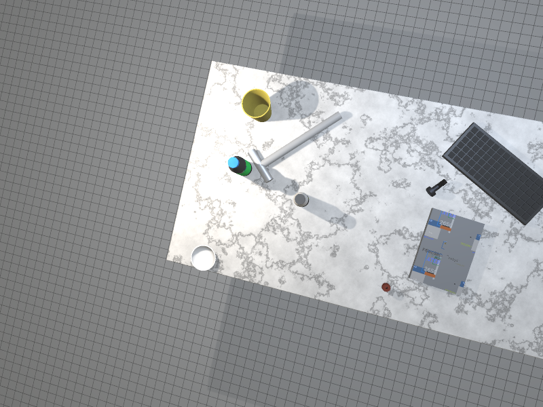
Could you estimate how far the hammer at pixel (289, 146) is from the camera? Measure in feet. Round it.
Around 4 feet.
Could you estimate how far the bottle at pixel (301, 199) is from the camera? Measure in feet. Round it.
Around 4 feet.
Could you estimate how far pixel (131, 52) is from the camera? Measure in feet. Round it.
Around 7 feet.
Could you estimate how far the cup at pixel (256, 105) is from the camera? Measure in feet. Round it.
Around 4 feet.
